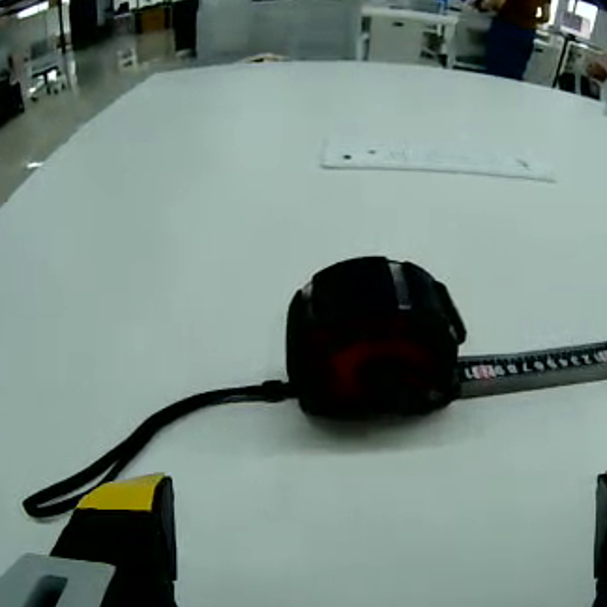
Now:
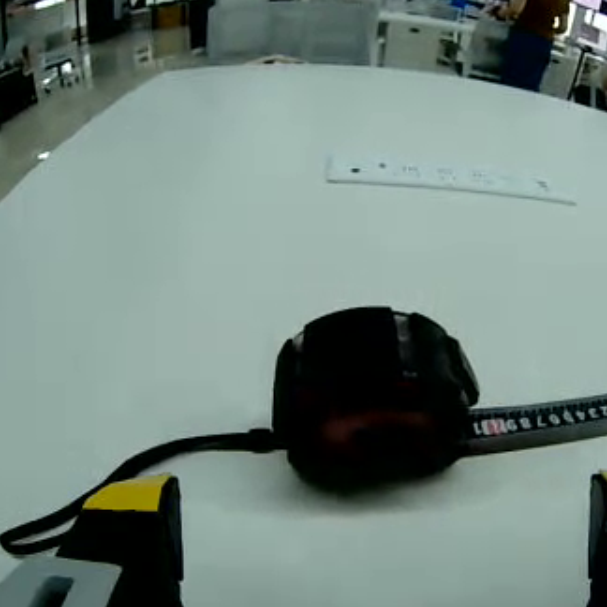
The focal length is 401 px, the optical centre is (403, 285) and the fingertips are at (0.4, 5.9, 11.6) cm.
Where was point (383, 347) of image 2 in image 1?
[381, 288]
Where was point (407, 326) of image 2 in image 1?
[401, 272]
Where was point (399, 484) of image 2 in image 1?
[398, 420]
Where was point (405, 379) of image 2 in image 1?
[400, 312]
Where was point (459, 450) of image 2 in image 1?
[453, 391]
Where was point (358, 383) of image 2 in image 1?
[362, 316]
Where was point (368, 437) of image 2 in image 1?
[369, 368]
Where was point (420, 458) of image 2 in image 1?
[416, 395]
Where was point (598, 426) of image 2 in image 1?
[580, 373]
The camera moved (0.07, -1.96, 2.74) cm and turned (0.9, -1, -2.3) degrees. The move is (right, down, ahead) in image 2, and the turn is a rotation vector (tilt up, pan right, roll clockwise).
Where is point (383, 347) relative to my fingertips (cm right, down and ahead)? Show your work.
In image 1: (381, 288)
Lens distortion: small
Corrected for the turn = (381, 288) rotated by (-0.9, 1, 2.3) degrees = (388, 294)
Disparity in y = 294 - 347 = -53 px
Pixels from centre = 294 - 285 = 9 px
Depth = (focal length · move down - pixels from centre · move ahead) / disparity = (401 · (-1.96) - 9 · 2.74) / (-53) = (-785.96 - 24.66) / (-53) = -810.62 / (-53) = 15.3 cm
Right of the camera = (x - centre x) · depth / focal length = (383 - 403) · 15.3 / 401 = -0.8 cm
Down from the camera = (y - centre y) · depth / focal length = (347 - 285) · 15.3 / 401 = 2.4 cm
Offset = (right, down, depth) - fingertips = (-0.8, 2.4, 15.3) - (0.4, 5.9, 11.6) = (-1.2, -3.5, 3.7) cm
Would closing now pinch that exact spot? no
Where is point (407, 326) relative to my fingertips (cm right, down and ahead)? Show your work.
In image 1: (401, 272)
Lens distortion: small
Corrected for the turn = (401, 272) rotated by (-0.9, 1, 2.3) degrees = (408, 278)
Disparity in y = 278 - 326 = -48 px
Pixels from centre = 278 - 285 = -7 px
Depth = (focal length · move down - pixels from centre · move ahead) / disparity = (401 · (-1.96) - (-7) · 2.74) / (-48) = (-785.96 - (-19.18)) / (-48) = -766.78 / (-48) = 16.0 cm
Right of the camera = (x - centre x) · depth / focal length = (407 - 403) · 16.0 / 401 = 0.2 cm
Down from the camera = (y - centre y) · depth / focal length = (326 - 285) · 16.0 / 401 = 1.6 cm
Offset = (right, down, depth) - fingertips = (0.2, 1.6, 16.0) - (0.4, 5.9, 11.6) = (-0.2, -4.3, 4.4) cm
Would closing now pinch that exact spot? no
